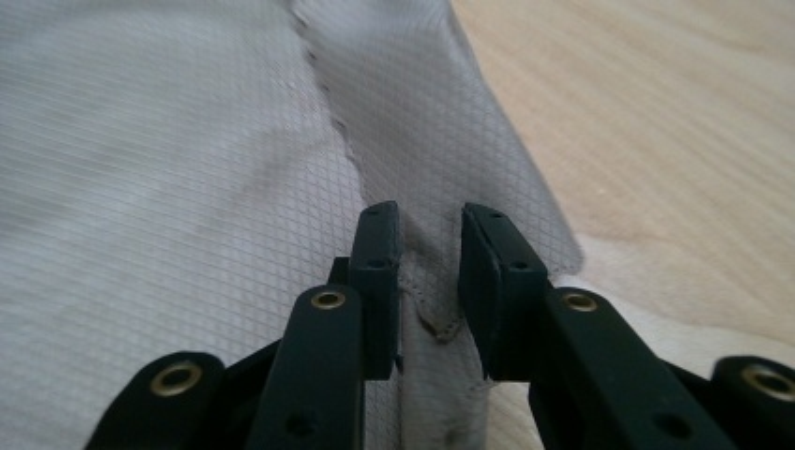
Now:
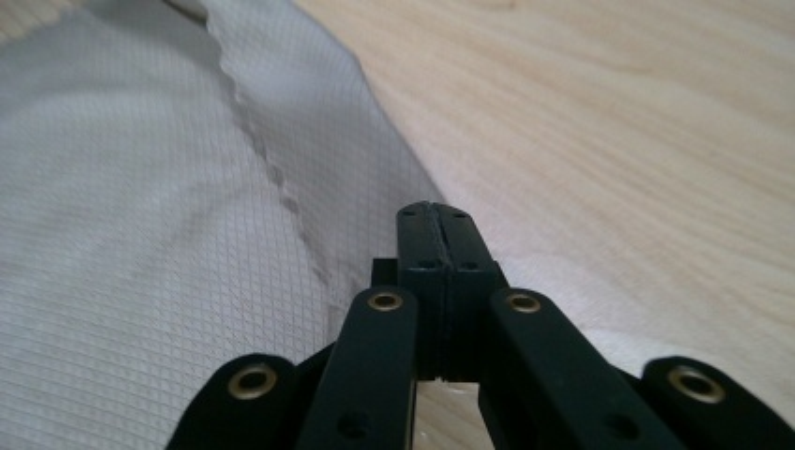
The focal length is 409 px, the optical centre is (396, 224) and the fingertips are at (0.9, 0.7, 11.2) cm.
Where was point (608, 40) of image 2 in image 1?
[716, 12]
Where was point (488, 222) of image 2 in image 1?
[595, 200]
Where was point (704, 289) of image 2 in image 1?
out of view
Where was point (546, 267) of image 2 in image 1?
[660, 255]
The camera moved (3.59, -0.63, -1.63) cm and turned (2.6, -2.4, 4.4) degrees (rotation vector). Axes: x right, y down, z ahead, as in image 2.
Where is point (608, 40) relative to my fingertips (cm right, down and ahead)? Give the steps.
Same point in image 1: (716, 12)
Lens distortion: small
Corrected for the turn = (716, 12) rotated by (-2.6, 2.4, -4.4) degrees = (719, 4)
Shift in x = 719 − 608 = 111 px
Pixels from centre = 719 − 396 = 323 px
Depth = (focal length × move right − pixels from centre × move ahead) / shift = (409 × 3.59 − 323 × (-1.63)) / 111 = (1468.31 − (-526.49)) / 111 = 1994.8 / 111 = 18.0 cm
Right of the camera = (x − centre x) × depth / focal length = (608 − 396) × 18.0 / 409 = 9.3 cm
Down from the camera = (y − centre y) × depth / focal length = (40 − 224) × 18.0 / 409 = -8.1 cm
Offset = (right, down, depth) − fingertips = (9.3, -8.1, 18.0) − (0.9, 0.7, 11.2) = (8.4, -8.8, 6.8) cm
Between the fingers? no
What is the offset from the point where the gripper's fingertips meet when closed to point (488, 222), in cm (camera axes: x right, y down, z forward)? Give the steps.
Same point in image 1: (595, 200)
Lens distortion: small
Corrected for the turn = (595, 200) rotated by (-2.6, 2.4, -4.4) degrees = (614, 202)
Shift in x = 614 − 488 = 126 px
Pixels from centre = 614 − 396 = 218 px
Depth = (focal length × move right − pixels from centre × move ahead) / shift = (409 × 3.59 − 218 × (-1.63)) / 126 = (1468.31 − (-355.34)) / 126 = 1823.65 / 126 = 14.5 cm
Right of the camera = (x − centre x) × depth / focal length = (488 − 396) × 14.5 / 409 = 3.3 cm
Down from the camera = (y − centre y) × depth / focal length = (222 − 224) × 14.5 / 409 = -0.1 cm
Offset = (right, down, depth) − fingertips = (3.3, -0.1, 14.5) − (0.9, 0.7, 11.2) = (2.4, -0.8, 3.3) cm
Between the fingers? no
